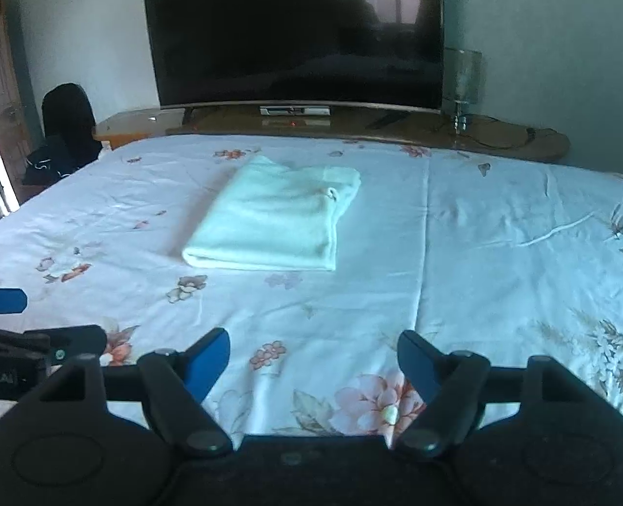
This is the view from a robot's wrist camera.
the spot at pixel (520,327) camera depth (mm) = 323
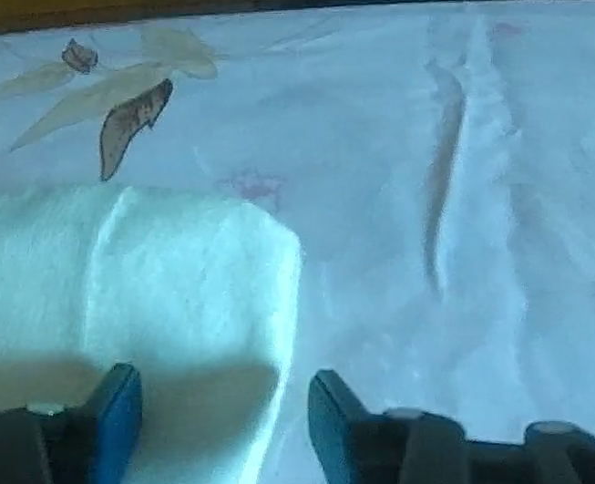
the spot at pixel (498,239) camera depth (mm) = 228
